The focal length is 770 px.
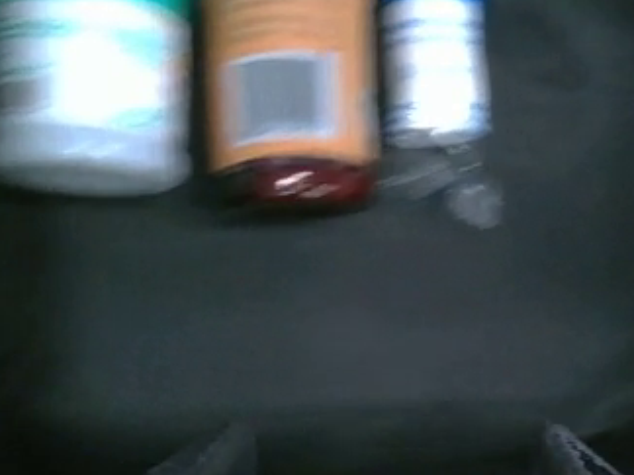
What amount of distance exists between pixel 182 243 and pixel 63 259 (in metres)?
0.033

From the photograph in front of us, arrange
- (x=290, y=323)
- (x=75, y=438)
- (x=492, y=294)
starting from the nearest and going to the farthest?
(x=75, y=438)
(x=290, y=323)
(x=492, y=294)

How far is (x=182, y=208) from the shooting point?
0.236 m

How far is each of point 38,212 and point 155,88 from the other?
0.179 ft

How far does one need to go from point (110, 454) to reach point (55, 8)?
0.119 metres

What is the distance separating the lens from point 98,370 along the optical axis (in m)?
0.226

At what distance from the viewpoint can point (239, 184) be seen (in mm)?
202

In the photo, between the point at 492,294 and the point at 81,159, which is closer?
the point at 81,159

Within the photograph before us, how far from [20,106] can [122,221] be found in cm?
5.3

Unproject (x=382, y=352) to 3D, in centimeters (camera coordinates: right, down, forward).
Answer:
(2.2, 3.8, 24.9)

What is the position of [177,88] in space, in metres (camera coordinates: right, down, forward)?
(-0.035, -0.037, 0.206)

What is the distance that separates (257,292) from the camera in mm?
240

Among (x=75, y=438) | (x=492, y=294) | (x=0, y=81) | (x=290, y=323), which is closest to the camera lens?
(x=0, y=81)

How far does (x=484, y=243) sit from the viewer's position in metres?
0.263

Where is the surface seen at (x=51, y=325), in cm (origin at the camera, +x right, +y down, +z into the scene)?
(-7.3, 2.5, 22.3)

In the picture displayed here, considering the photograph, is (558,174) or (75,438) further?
(558,174)

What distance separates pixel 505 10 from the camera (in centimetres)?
27.4

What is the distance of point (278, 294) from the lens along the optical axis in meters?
0.242

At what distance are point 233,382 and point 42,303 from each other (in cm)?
5.8

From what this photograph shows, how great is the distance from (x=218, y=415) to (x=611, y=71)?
0.631ft

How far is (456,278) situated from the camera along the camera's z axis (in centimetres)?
25.9

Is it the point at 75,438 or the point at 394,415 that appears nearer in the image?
the point at 75,438

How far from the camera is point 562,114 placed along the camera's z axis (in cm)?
27.8
